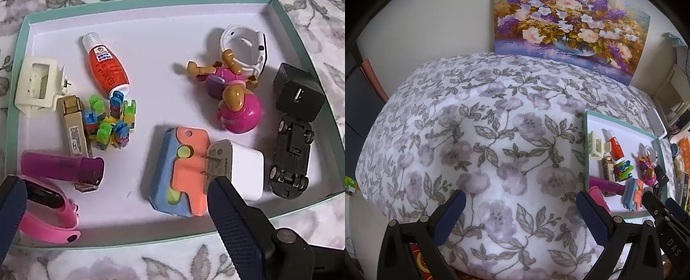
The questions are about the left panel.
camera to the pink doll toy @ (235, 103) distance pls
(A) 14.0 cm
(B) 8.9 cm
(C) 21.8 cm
(C) 21.8 cm

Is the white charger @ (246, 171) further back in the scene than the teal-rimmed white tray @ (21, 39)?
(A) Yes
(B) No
(B) No

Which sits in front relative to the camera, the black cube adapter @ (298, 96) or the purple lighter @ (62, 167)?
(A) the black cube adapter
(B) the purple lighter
(B) the purple lighter

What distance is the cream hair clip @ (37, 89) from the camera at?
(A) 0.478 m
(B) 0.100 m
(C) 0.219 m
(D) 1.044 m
(C) 0.219 m

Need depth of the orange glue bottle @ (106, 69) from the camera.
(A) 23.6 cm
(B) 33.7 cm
(A) 23.6 cm

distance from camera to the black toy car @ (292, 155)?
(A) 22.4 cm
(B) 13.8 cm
(A) 22.4 cm

